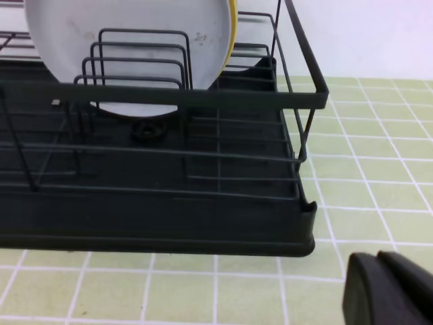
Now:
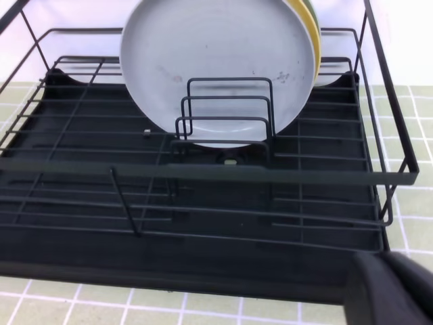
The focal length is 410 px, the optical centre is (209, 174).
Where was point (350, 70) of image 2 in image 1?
[267, 54]
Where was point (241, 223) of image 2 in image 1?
[157, 184]
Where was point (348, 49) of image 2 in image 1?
[265, 37]
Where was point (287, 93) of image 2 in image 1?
[205, 57]
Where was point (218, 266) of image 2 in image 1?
[128, 224]
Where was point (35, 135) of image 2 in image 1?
out of view
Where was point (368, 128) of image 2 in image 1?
hidden
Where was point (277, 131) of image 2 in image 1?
hidden
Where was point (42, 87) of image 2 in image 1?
out of view
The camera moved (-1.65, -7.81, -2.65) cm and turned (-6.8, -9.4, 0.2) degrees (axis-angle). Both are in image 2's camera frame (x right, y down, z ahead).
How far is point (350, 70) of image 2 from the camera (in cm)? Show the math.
In image 1: (267, 54)
Lens distortion: small
Corrected for the turn = (267, 54) rotated by (6.8, 9.4, -0.2) degrees = (342, -7)
Disparity in y = -7 - 70 = -77 px
Pixels from centre = -7 - 174 = -181 px
Depth = (focal length · move down - pixels from centre · move ahead) / disparity = (410 · (-7.81) - (-181) · (-2.65)) / (-77) = (-3202.1 - 479.65) / (-77) = -3681.75 / (-77) = 47.8 cm
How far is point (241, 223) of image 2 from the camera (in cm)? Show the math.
In image 1: (157, 184)
Lens distortion: small
Corrected for the turn = (157, 184) rotated by (6.8, 9.4, -0.2) degrees = (225, 135)
Disparity in y = 135 - 223 = -88 px
Pixels from centre = 135 - 174 = -39 px
Depth = (focal length · move down - pixels from centre · move ahead) / disparity = (410 · (-7.81) - (-39) · (-2.65)) / (-88) = (-3202.1 - 103.35) / (-88) = -3305.45 / (-88) = 37.6 cm
